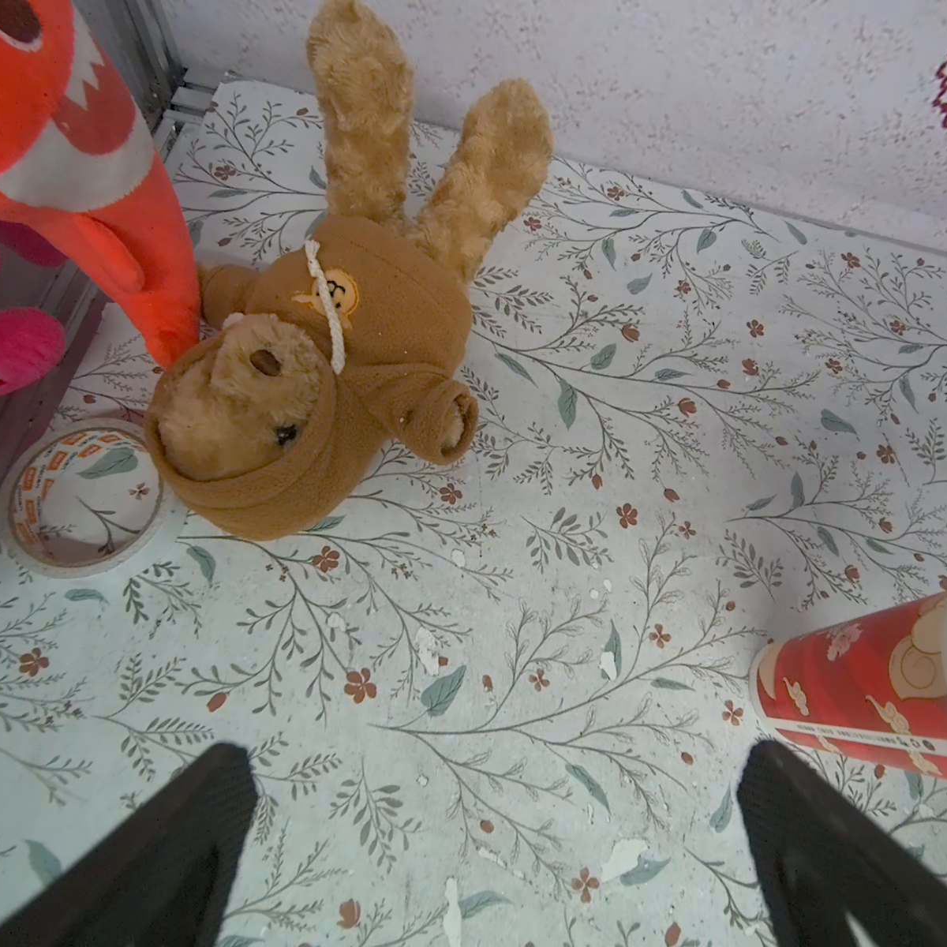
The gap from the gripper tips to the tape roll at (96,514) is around 34 centimeters.
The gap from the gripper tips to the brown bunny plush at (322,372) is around 22 centimeters.
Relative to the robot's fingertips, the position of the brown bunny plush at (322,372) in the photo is higher.
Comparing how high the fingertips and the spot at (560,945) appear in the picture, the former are higher.
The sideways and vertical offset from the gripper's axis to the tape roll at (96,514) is 25 centimeters left and 8 centimeters down.
